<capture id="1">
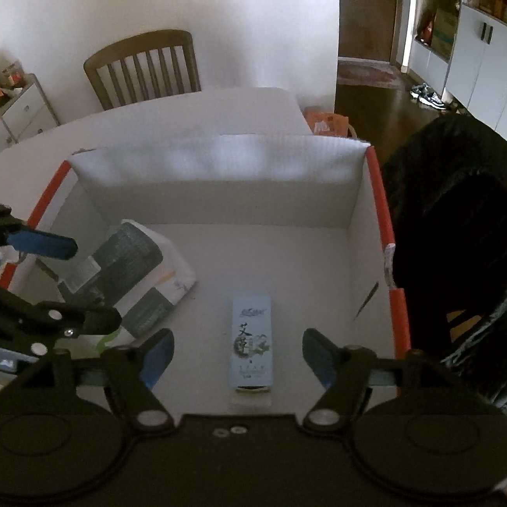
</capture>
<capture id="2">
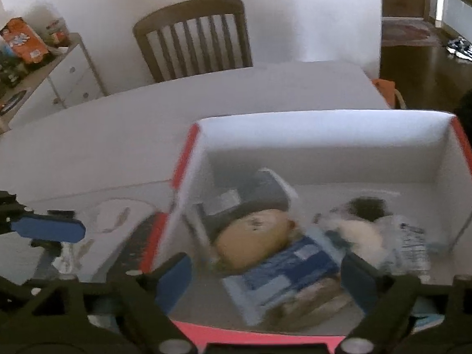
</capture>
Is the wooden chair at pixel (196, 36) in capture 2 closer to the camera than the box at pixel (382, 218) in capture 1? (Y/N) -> N
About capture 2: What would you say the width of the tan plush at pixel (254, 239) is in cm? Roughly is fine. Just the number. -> 4
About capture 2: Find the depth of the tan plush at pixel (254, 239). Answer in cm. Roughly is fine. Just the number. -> 26
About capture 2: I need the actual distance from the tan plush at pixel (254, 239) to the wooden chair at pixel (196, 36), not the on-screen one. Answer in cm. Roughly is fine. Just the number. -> 112
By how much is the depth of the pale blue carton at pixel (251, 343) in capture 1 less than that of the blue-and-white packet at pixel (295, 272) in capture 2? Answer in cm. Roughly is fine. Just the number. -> 4
